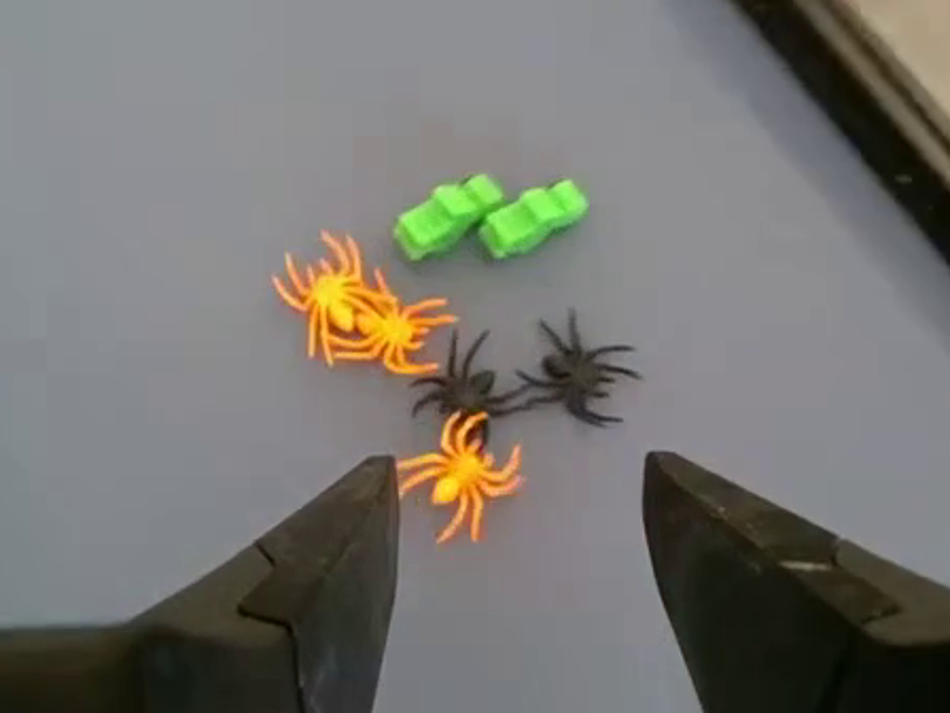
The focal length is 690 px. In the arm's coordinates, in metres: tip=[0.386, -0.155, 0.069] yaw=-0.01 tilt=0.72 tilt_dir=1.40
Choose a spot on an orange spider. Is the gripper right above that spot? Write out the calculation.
Orange spider: at (459, 472)
Going straight down, the gripper lands at: (449, 554)
Gap right in the picture ≈ 0.002 m
Gap up in the picture ≈ 0.022 m
Picture right, in the arm's axes = (cos(yaw), sin(yaw)) = (cos(-0.01), sin(-0.01)) = (1.000, -0.010)
Picture up, in the arm's axes = (-sin(yaw), cos(yaw)) = (0.010, 1.000)
Move = gap right * picture right + gap up * picture up = 0.002 * (1.000, -0.010) + 0.022 * (0.010, 1.000) = (0.002, 0.022) m
Goal = tip + move = (0.386, -0.155) + (0.002, 0.022) = (0.388, -0.133) m
Distance to move = sqrt(0.002^2 + 0.022^2) = 0.022 m
Lined up (within 0.02 m)? 0.022 >= 0.02, so no
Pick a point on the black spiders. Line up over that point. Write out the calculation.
Black spiders: at (579, 376)
Going straight down, the gripper lands at: (449, 554)
Gap right in the picture ≈ 0.037 m
Gap up in the picture ≈ 0.051 m
Picture right, in the arm's axes = (cos(yaw), sin(yaw)) = (cos(-0.01), sin(-0.01)) = (1.000, -0.010)
Picture up, in the arm's axes = (-sin(yaw), cos(yaw)) = (0.010, 1.000)
Move = gap right * picture right + gap up * picture up = 0.037 * (1.000, -0.010) + 0.051 * (0.010, 1.000) = (0.038, 0.051) m
Goal = tip + move = (0.386, -0.155) + (0.038, 0.051) = (0.424, -0.104) m
Distance to move = sqrt(0.038^2 + 0.051^2) = 0.064 m
Lined up before the move (within 0.02 m)? 0.064 >= 0.02, so no
